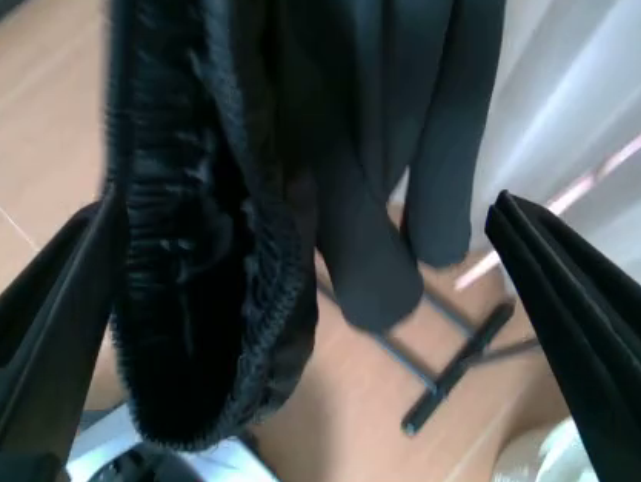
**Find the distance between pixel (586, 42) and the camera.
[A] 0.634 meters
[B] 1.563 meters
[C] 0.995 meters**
[A]

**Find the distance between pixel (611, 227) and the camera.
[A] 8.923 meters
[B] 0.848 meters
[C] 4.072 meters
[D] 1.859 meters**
[B]

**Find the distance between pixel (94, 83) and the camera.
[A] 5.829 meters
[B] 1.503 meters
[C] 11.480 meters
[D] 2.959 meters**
[B]

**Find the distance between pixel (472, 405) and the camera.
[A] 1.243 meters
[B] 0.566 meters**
[A]

